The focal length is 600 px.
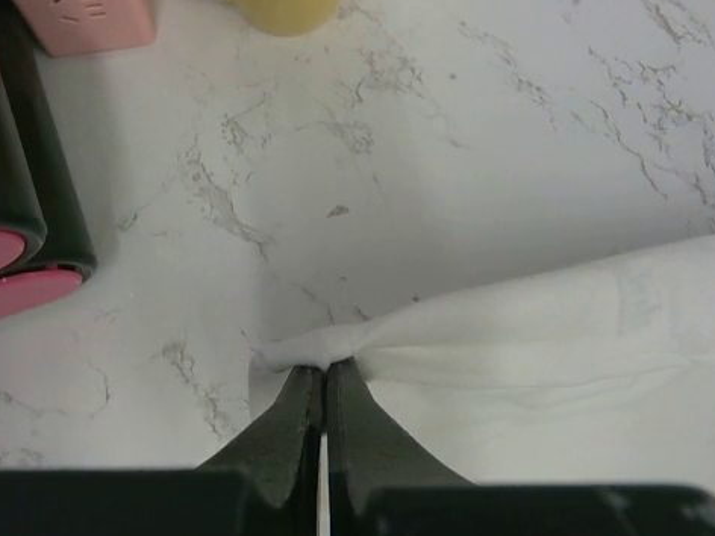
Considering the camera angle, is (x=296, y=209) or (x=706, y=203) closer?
(x=296, y=209)

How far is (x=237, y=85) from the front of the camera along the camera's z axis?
0.329m

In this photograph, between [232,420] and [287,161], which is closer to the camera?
[232,420]

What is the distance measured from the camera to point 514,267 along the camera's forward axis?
323mm

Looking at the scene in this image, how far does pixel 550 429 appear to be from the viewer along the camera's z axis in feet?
0.927

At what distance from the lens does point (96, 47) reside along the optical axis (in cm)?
31.8

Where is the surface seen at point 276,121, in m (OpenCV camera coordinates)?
(-0.045, -0.080, 0.327)

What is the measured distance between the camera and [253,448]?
0.085 meters

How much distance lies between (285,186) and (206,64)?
84 millimetres

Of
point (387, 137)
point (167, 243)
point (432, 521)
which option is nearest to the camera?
point (432, 521)

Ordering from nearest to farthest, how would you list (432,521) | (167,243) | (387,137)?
(432,521) → (167,243) → (387,137)

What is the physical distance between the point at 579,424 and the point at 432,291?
0.097 metres

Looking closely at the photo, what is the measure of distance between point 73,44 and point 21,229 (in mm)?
153

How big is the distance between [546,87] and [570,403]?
0.591 feet

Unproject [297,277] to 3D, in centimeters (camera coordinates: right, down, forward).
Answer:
(-3.1, 0.5, 31.0)

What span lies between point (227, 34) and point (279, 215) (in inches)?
4.33

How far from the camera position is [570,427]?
28.4 cm

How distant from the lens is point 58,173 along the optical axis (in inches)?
10.49

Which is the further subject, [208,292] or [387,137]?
[387,137]

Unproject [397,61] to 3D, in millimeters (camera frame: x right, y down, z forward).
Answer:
(22, -117, 342)

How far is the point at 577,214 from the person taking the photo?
333 mm

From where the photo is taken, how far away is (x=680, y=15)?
1.200 feet

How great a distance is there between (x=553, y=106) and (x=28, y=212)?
10.90 inches
